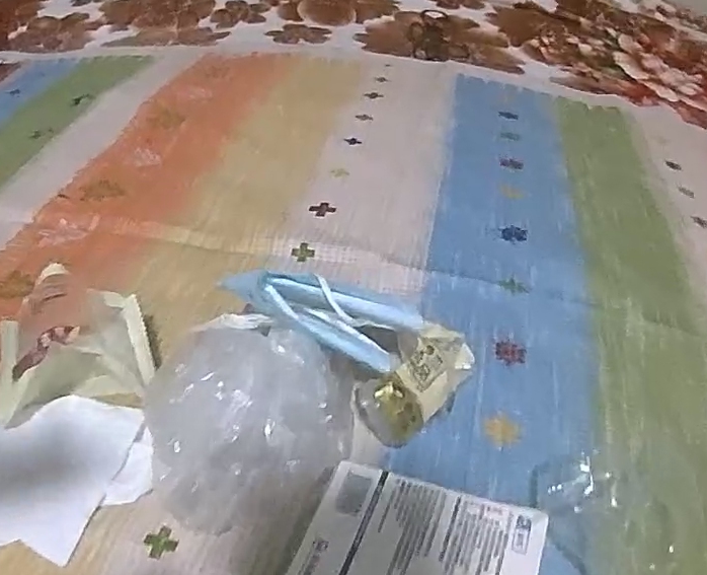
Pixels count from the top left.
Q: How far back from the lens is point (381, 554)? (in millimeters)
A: About 231 mm
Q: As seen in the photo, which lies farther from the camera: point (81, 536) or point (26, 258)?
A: Point (26, 258)
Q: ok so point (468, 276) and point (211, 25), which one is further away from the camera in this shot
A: Point (211, 25)
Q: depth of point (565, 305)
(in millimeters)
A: About 399 mm
